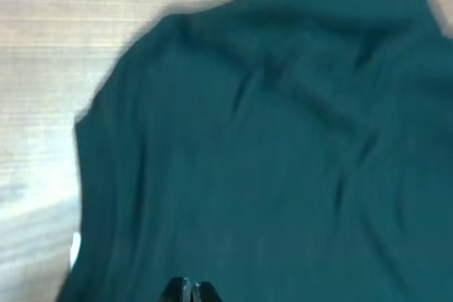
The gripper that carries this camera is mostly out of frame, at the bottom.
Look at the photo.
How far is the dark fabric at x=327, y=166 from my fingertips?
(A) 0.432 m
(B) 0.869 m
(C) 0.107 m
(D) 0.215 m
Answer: D
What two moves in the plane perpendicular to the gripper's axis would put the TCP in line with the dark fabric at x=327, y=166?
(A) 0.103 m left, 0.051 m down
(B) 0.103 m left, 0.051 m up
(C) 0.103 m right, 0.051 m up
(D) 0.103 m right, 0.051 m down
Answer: D
